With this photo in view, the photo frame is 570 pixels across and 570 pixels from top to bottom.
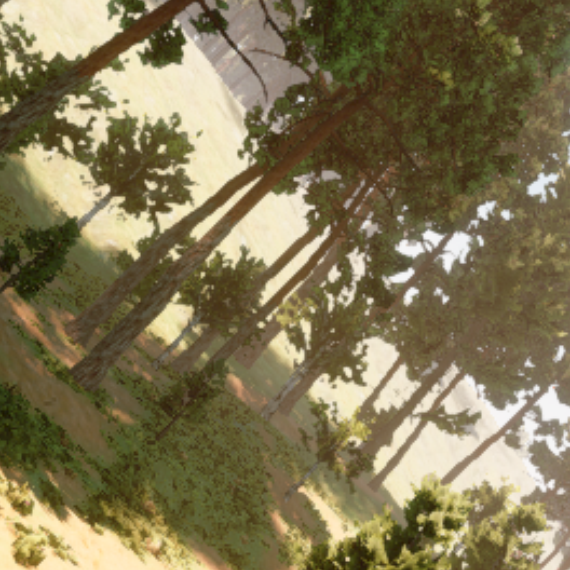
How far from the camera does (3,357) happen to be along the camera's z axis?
19.5 metres

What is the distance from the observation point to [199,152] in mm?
71689

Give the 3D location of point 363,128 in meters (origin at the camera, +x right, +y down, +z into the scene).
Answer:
(3.35, -6.54, 28.51)

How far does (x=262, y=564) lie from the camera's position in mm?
25225

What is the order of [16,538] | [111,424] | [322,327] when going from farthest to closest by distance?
[322,327], [111,424], [16,538]

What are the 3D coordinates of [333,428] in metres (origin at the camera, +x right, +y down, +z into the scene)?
(4.11, 11.69, 56.50)

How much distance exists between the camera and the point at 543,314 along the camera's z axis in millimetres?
44925

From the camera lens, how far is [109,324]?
33970 mm

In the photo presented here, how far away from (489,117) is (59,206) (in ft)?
88.4

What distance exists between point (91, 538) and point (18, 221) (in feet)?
79.7

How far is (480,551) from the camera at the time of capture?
32.2 m

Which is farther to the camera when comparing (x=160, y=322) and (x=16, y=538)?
(x=160, y=322)

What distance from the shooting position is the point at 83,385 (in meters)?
23.5

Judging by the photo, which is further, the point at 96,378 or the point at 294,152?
the point at 294,152

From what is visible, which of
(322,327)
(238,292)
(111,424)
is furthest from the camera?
(322,327)

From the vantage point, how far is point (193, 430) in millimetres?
29522

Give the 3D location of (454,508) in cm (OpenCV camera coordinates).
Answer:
(391, 510, 1569)

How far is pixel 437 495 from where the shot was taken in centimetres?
1578

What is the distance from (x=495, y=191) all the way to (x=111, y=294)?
950 inches

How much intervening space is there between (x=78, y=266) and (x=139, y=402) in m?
14.0

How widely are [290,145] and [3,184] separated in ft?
57.2

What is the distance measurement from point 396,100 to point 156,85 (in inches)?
1847

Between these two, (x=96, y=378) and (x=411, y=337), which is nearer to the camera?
(x=96, y=378)
